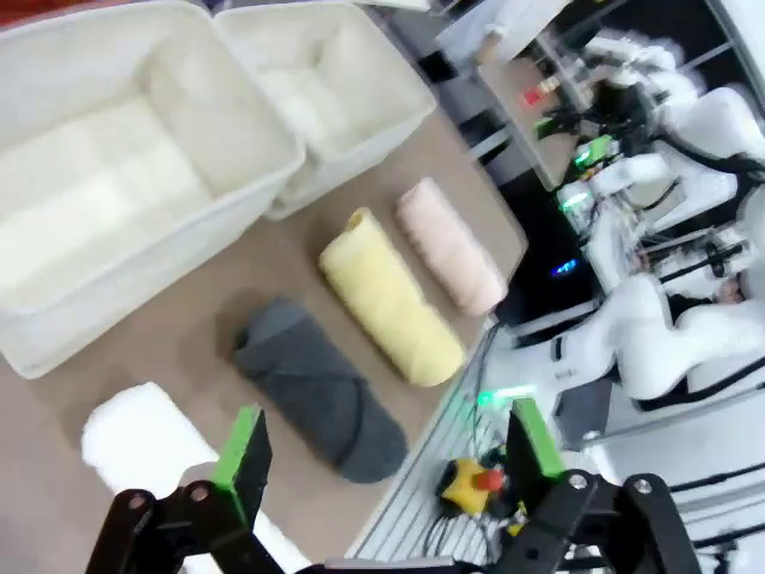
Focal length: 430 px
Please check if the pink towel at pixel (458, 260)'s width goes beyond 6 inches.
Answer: no
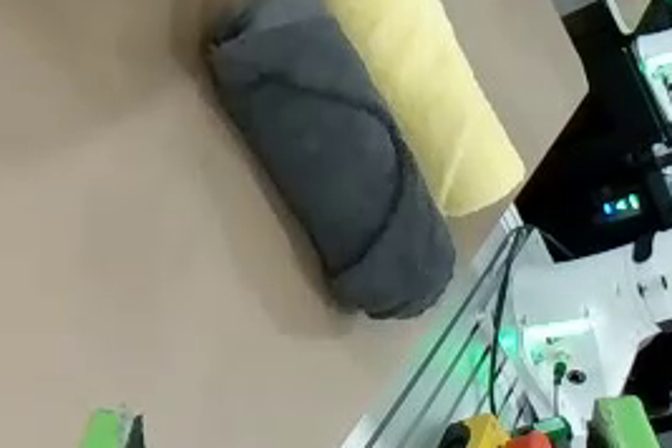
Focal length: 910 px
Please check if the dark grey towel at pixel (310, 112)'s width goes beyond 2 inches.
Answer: yes
